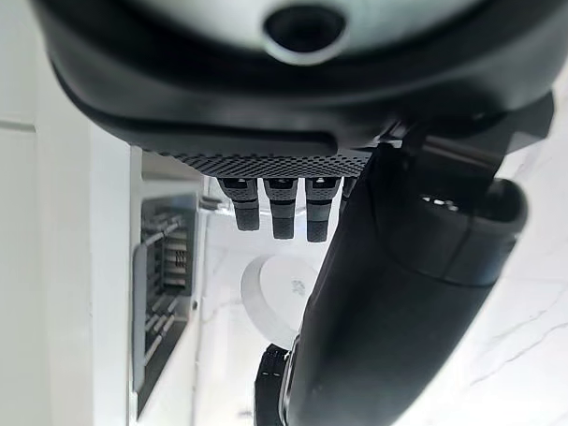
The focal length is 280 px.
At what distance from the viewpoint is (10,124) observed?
267 millimetres

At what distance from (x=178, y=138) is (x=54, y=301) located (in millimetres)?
295

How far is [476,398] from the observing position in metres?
0.838

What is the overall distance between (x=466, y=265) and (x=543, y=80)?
0.119ft

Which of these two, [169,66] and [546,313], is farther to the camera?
[546,313]

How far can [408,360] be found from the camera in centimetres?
6.9

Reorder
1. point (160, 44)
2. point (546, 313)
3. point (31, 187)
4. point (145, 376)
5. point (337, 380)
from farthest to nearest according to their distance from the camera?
1. point (546, 313)
2. point (145, 376)
3. point (31, 187)
4. point (337, 380)
5. point (160, 44)

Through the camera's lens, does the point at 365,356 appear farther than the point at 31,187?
No

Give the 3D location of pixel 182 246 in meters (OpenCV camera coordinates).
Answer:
(-0.228, 0.078, 0.659)

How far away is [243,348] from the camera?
34.96 inches

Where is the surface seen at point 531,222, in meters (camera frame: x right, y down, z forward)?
(0.697, 0.026, 0.751)

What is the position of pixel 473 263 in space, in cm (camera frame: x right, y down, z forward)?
(4.0, 1.1, 5.6)

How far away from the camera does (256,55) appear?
0.169 ft

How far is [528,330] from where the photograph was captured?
807mm

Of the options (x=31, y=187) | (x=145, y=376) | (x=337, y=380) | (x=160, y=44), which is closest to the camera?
(x=160, y=44)

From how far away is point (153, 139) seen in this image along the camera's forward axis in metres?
0.066

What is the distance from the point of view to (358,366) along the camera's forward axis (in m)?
0.074

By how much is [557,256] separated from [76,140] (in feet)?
3.673

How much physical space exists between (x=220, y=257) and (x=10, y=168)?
58.8cm

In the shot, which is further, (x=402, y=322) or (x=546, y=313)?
(x=546, y=313)

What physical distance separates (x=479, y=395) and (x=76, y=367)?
1088 mm

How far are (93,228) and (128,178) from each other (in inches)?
2.57

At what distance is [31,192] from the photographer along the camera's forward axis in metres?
0.277
